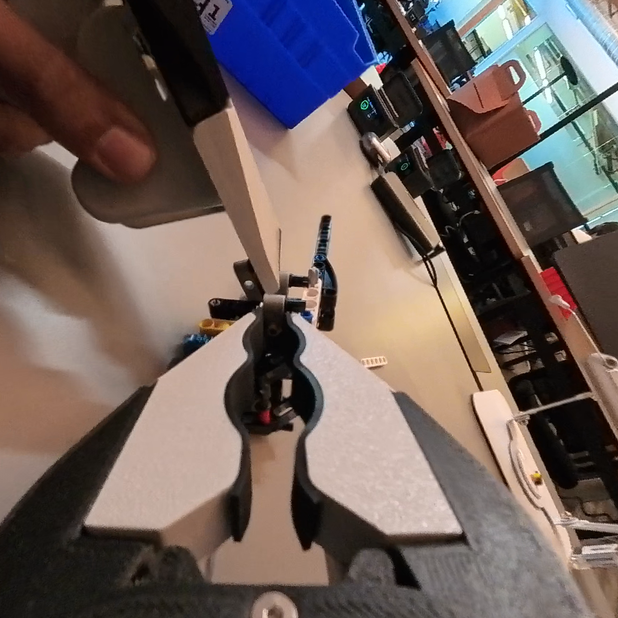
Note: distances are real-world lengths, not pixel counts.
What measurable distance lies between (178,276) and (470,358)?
49.6 cm

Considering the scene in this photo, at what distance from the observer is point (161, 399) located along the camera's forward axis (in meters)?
0.087

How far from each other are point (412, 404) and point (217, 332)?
0.099 m

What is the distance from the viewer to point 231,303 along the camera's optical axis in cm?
16.8

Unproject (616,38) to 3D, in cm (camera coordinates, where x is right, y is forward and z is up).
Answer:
(376.6, 559.5, 330.0)

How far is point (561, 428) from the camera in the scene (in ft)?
7.053

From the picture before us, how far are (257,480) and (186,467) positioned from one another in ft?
0.407

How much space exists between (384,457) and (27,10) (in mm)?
155

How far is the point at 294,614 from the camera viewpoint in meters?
0.047

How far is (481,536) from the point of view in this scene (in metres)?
0.062

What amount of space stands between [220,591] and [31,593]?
2.8cm

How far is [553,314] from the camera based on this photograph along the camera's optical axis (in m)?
1.650

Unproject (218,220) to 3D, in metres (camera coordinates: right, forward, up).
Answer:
(-0.062, 0.261, 0.057)

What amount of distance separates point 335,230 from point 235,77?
17.1 centimetres

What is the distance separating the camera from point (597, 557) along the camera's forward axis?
49.4 cm

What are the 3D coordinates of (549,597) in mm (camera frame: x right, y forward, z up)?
(34, 55, -42)

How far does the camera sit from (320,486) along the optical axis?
0.225 feet

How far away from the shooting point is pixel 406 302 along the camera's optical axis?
1.577 feet
